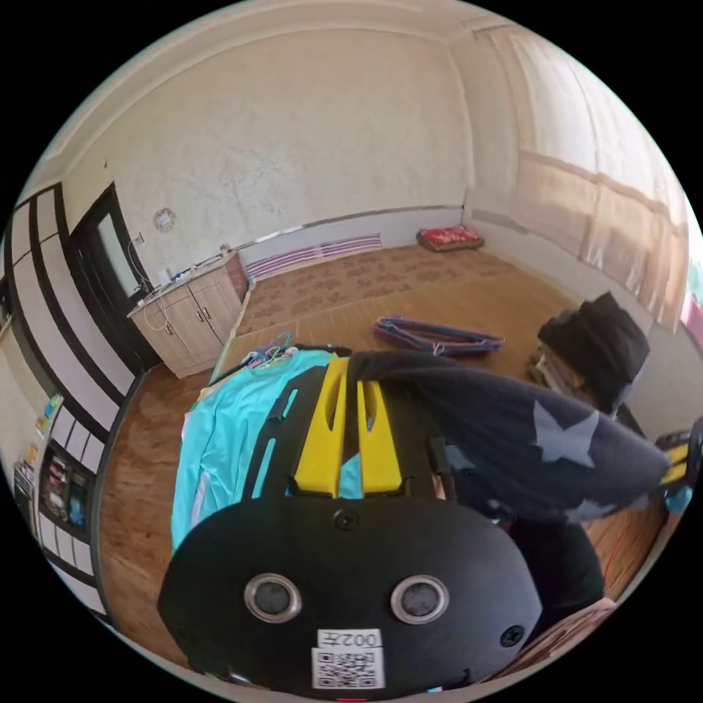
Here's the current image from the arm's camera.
What's the distance from my viewpoint to point (400, 242) (centimeters)? 180.6
Depth estimate for point (238, 187), please. Measure in centimeters. 117.8
I want to know how far point (489, 350) is from the camera. Measure in centimeters. 68.5
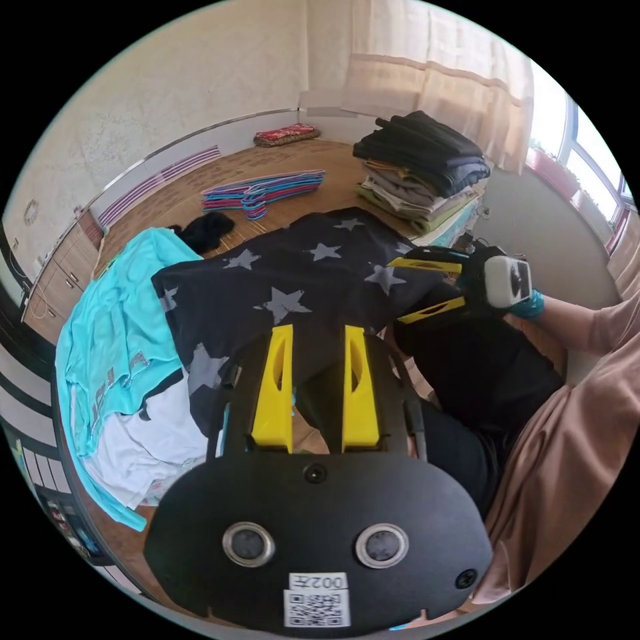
What's the distance from my viewpoint to point (307, 206) (centimeters)? 54.6
Depth estimate for point (181, 260), please. Measure in centimeters. 32.3
I want to know how far point (240, 391) is from the camera. Measure in centimeters. 7.5
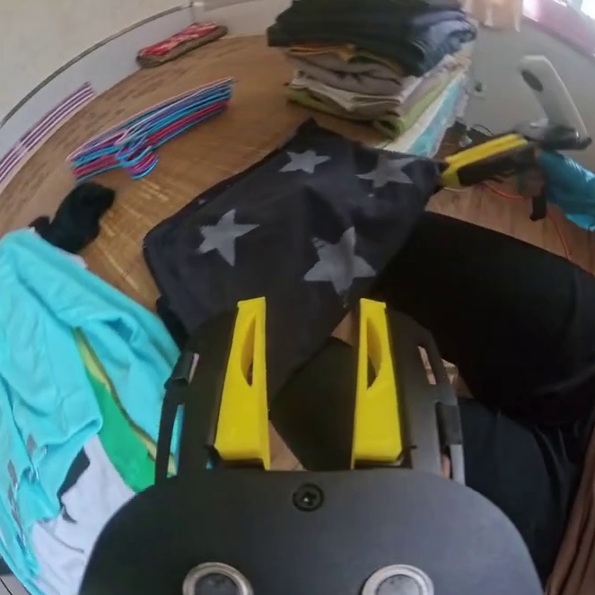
What's the distance from my viewpoint to point (278, 372) (centimeters)? 21.8
Depth estimate for point (222, 95), please. Measure in centimeters. 48.0
I want to know how far point (519, 384) is from the camera. Measure in centimeters. 18.2
